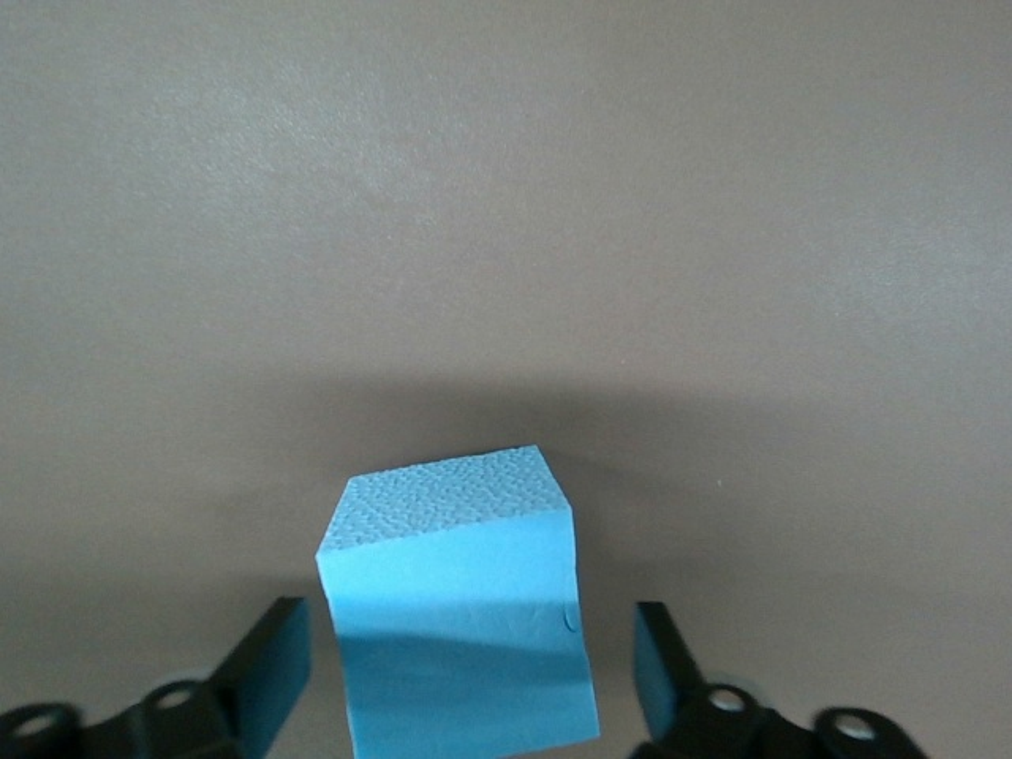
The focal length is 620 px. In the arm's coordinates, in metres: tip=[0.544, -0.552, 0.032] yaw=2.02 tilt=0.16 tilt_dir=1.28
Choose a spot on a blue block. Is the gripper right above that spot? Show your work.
Blue block: pixel (457, 617)
Going straight down, the gripper lands at: (472, 618)
Gap right in the image ≈ -0.004 m
Gap up in the image ≈ 0.014 m
Image right, in the arm's axes = (cos(yaw), sin(yaw)) = (cos(2.02), sin(2.02)) = (-0.434, 0.901)
Image up, in the arm's axes = (-sin(yaw), cos(yaw)) = (-0.901, -0.434)
Move = gap right × image right + gap up × image up = -0.004 × (-0.434, 0.901) + 0.014 × (-0.901, -0.434) = (-0.011, -0.010) m
Target = tip + move = (0.544, -0.552) + (-0.011, -0.010) = (0.533, -0.562) m
Length of the move = √((-0.011)² + (-0.010)²) = 0.015 m
Lined up (within 0.02 m)? 0.015 < 0.02, so yes
